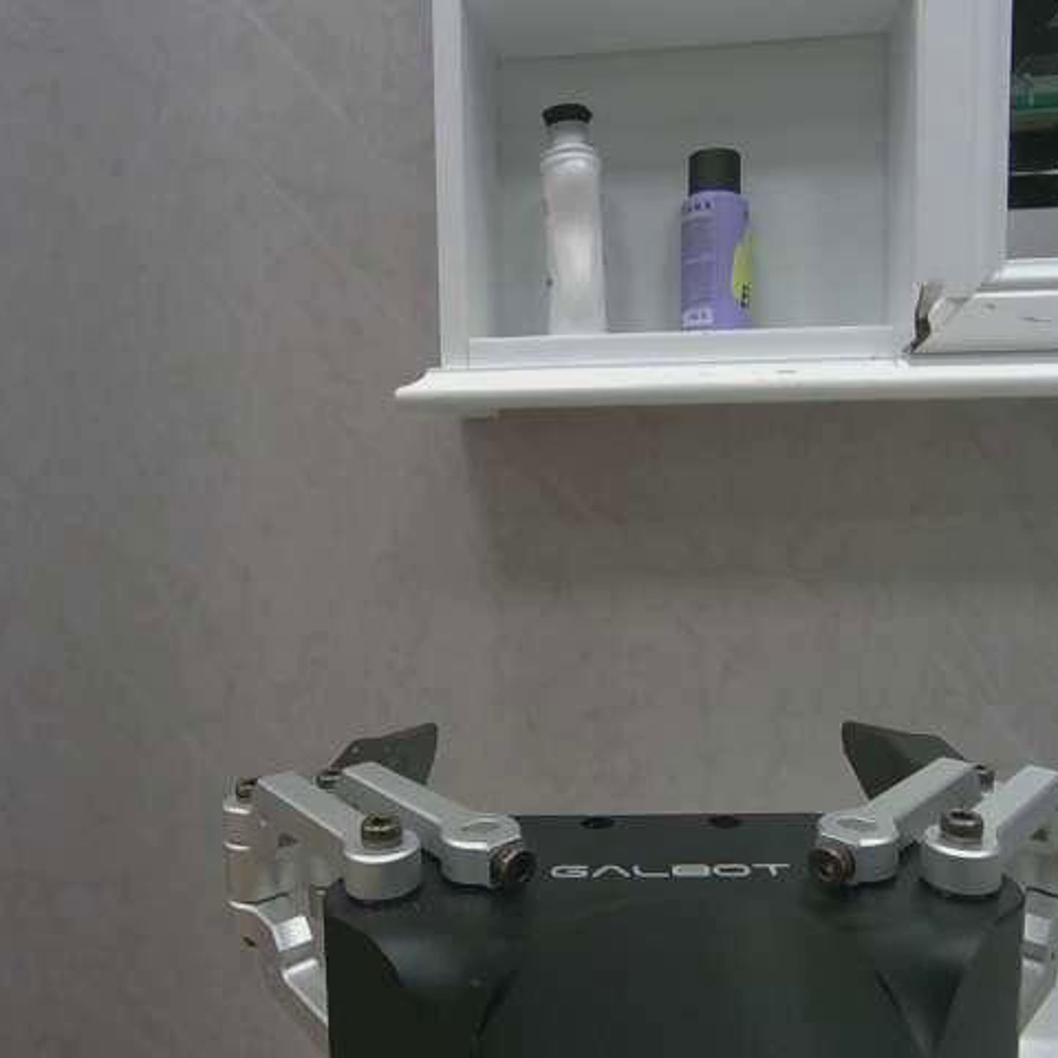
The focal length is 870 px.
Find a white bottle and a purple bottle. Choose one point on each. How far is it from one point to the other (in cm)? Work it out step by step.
White bottle: pixel (574, 217), depth ≈ 54.4 cm
Purple bottle: pixel (719, 241), depth ≈ 54.8 cm
Offset across the image ≈ 9.3 cm
Depth offset = 54.8 − 54.4 = 0.4 cm
Distance = √(offset across the image² + depth offset²) = √(9.3² + 0.4²) = 9.3 cm
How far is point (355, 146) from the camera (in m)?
0.633
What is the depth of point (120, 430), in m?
0.679
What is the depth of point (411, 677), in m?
0.662
